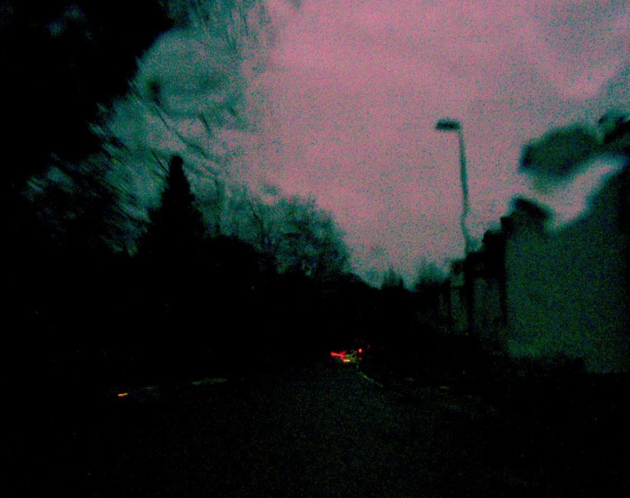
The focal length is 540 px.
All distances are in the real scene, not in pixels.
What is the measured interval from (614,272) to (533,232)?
9.42 ft

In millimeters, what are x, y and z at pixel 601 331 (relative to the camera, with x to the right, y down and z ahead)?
(9512, 2786, 18242)

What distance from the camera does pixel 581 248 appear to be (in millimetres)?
18931

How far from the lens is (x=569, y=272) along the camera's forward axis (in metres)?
18.8

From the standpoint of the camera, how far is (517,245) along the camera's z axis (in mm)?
18518

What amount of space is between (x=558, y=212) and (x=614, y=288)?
309 centimetres

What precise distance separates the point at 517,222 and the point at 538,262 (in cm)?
155

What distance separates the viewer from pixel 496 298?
20399 mm

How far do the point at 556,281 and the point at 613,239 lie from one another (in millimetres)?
2269

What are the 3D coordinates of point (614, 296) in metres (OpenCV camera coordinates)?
(9.92, 1.65, 18.47)

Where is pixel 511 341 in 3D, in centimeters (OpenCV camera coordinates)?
(667, 316, 1846)

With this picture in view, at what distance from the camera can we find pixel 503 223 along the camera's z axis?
1877cm

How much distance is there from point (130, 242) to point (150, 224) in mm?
1245

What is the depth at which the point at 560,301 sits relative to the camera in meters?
18.6

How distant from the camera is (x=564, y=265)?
18.8 metres

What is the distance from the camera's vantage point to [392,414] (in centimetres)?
1206

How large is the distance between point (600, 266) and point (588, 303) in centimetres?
130

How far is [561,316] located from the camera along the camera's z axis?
1849 centimetres
